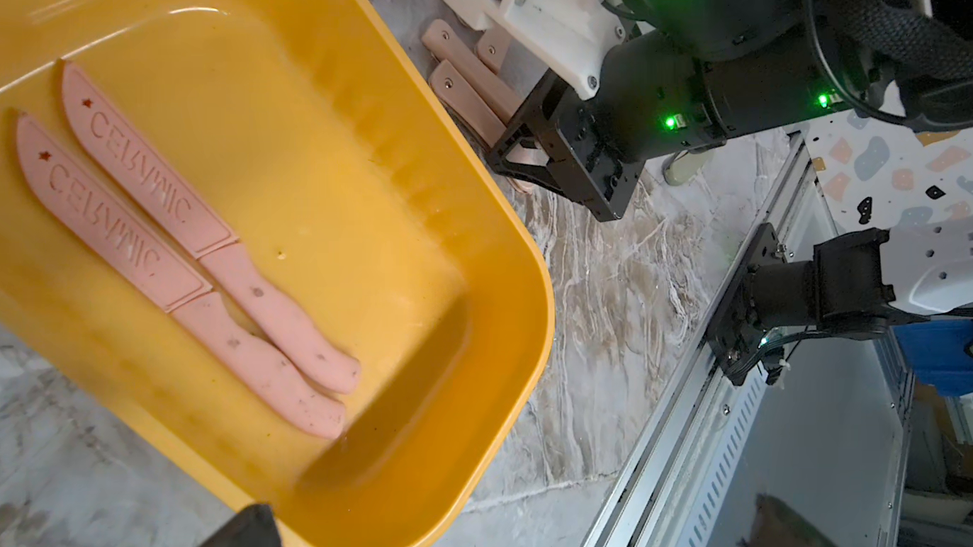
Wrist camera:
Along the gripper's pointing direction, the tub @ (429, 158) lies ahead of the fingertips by 18.0 centimeters.
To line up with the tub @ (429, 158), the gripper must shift left.
